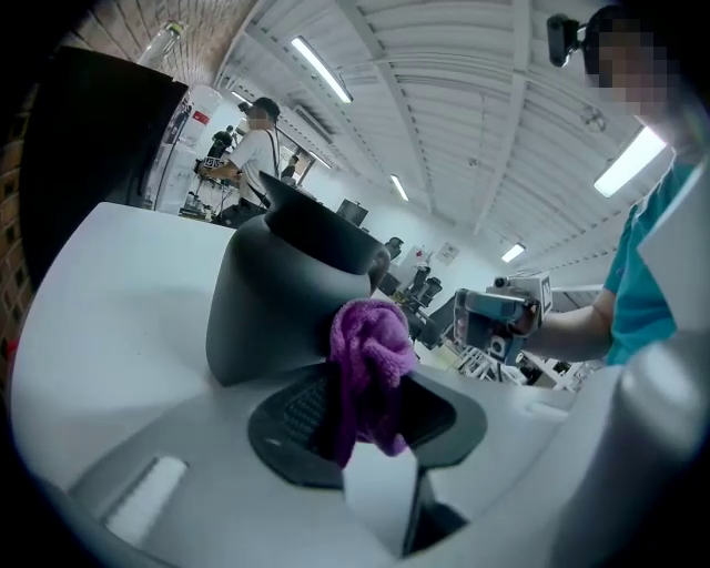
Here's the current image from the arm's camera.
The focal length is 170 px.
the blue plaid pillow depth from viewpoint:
Not in frame.
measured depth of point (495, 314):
194mm.
